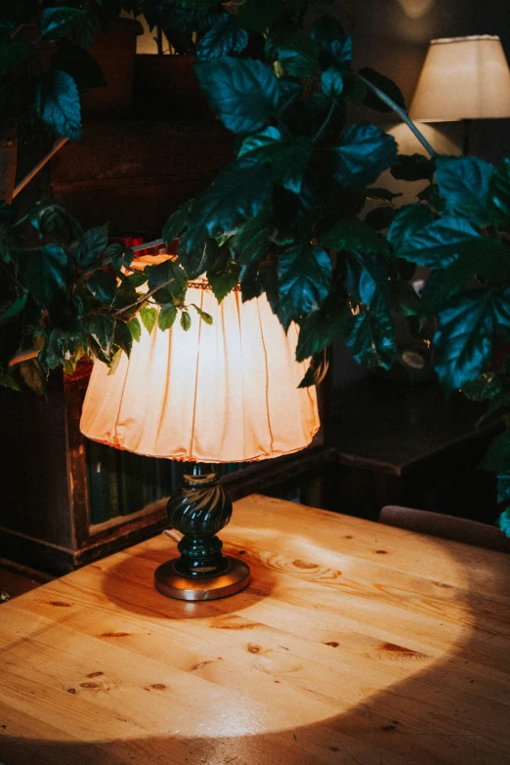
width of the turned lamp stem at (200, 541) in m?
roughly 0.09 meters
Next: overall length of the large green leaf at (227, 202). Use m.
roughly 0.11 meters
Is the plant stem at (400, 114) more than 0.02 meters wide, edge to edge? Write 1 for yes and 0 for no.
0
The table lamp at (206, 419): how wide in m?
roughly 0.30 meters
